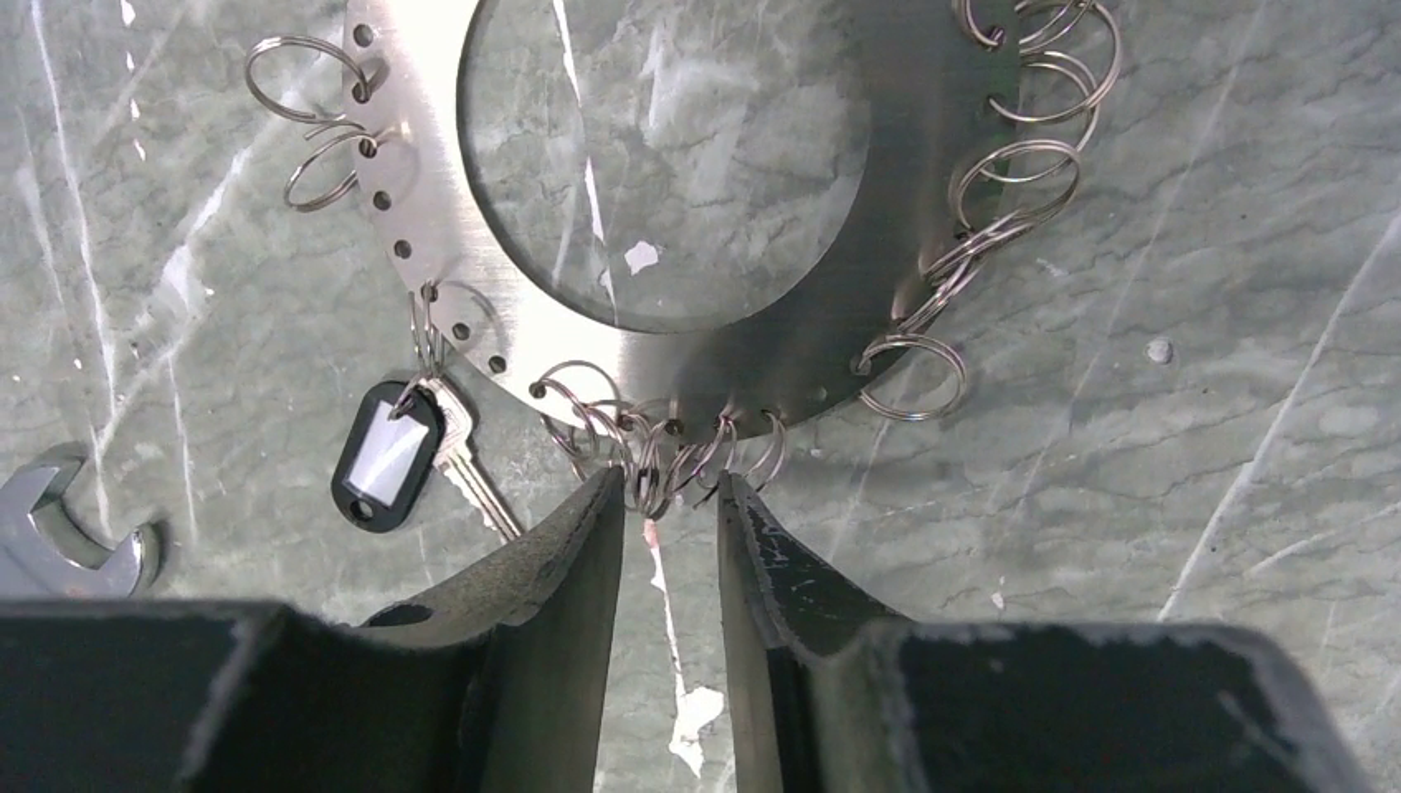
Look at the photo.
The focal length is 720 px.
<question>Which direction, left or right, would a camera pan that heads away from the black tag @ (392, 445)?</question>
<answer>Right.</answer>
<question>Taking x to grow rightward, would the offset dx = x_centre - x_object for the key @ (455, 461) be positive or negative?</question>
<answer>Positive.</answer>
